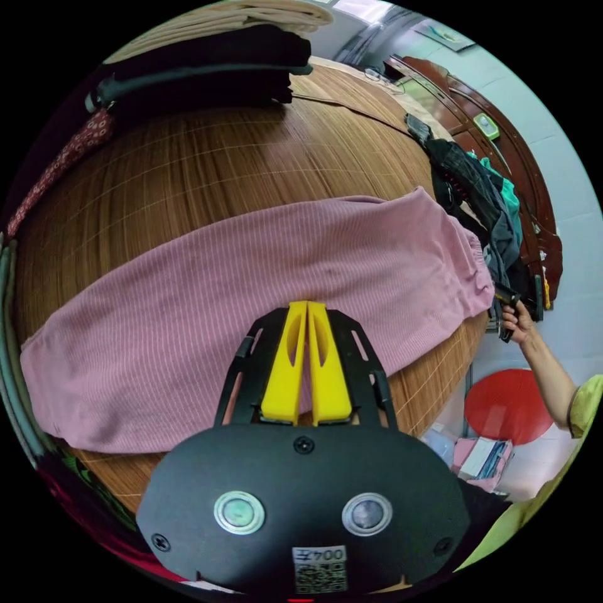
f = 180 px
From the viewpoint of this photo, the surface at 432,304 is 12.0 inches away.
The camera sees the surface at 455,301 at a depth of 13.9 inches.
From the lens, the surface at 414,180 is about 15.5 inches away.
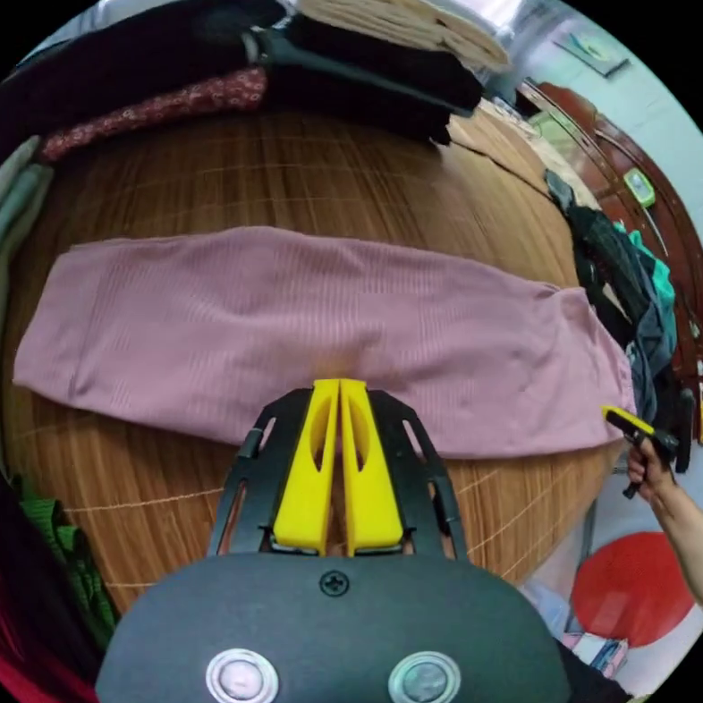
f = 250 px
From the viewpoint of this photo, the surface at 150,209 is 9.1 inches away.
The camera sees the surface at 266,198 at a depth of 11.1 inches.
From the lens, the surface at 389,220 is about 13.2 inches away.
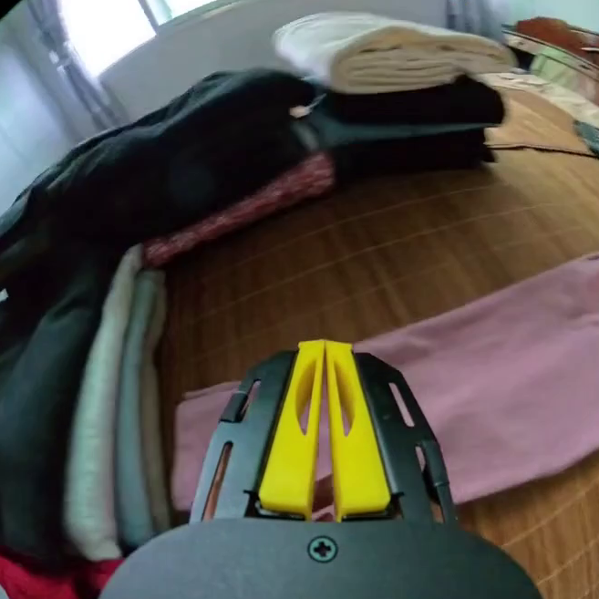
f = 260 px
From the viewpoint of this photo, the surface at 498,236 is 14.5 inches away.
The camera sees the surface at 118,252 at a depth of 16.2 inches.
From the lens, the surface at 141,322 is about 15.3 inches away.
